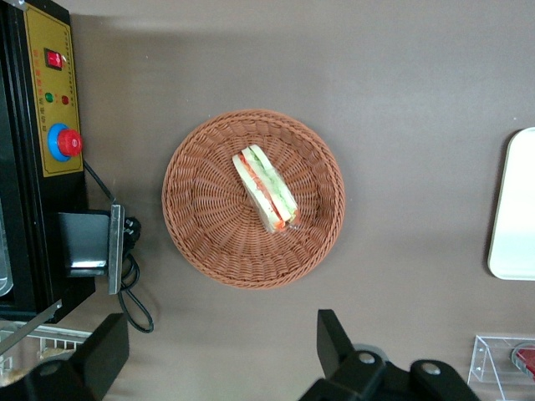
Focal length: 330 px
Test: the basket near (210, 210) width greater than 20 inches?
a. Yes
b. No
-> b.
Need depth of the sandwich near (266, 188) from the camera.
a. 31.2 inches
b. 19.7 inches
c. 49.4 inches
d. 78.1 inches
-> b.
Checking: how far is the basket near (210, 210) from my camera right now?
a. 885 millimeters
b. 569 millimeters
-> b.
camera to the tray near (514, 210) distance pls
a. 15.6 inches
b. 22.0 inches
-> b.
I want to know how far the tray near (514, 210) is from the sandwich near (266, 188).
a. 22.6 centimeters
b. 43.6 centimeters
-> b.
